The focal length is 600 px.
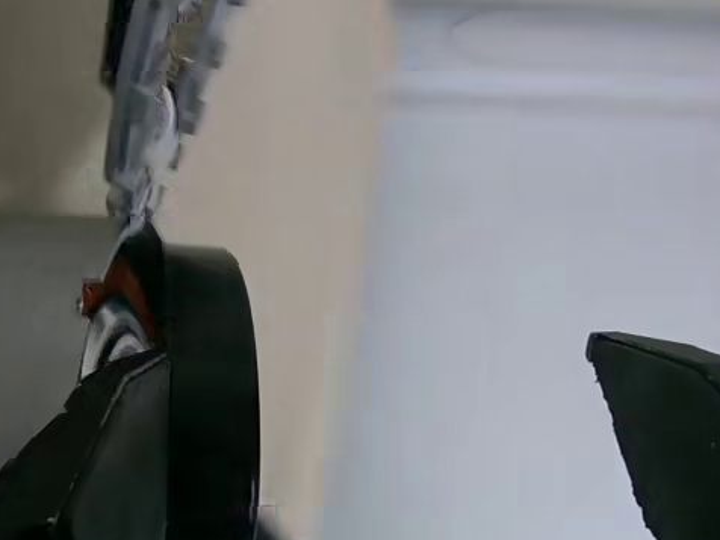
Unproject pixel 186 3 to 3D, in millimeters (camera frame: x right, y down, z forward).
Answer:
(-32, -50, 110)

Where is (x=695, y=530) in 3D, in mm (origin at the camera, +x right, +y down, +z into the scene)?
(43, 33, 77)

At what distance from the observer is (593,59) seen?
917mm

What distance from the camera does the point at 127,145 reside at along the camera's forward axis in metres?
0.109

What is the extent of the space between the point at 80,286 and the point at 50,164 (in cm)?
5.8

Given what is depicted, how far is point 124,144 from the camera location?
0.109 m

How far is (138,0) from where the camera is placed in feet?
0.327

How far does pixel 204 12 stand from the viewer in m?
0.118

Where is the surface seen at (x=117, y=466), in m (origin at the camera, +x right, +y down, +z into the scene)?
(-0.030, 0.024, 0.070)

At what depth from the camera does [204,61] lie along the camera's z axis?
0.419 feet

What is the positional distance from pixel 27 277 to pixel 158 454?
0.041 meters

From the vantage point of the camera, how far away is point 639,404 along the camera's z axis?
0.303ft

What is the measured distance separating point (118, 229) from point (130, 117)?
0.83 inches

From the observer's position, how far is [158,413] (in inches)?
3.52

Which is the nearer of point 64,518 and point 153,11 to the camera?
point 64,518

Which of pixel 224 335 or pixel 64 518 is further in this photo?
pixel 224 335

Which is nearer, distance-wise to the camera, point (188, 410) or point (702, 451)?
point (702, 451)

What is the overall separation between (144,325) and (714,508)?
0.094m

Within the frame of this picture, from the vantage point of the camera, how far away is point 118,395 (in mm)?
75

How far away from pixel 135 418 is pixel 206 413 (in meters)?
0.025

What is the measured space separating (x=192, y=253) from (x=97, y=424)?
0.061 metres
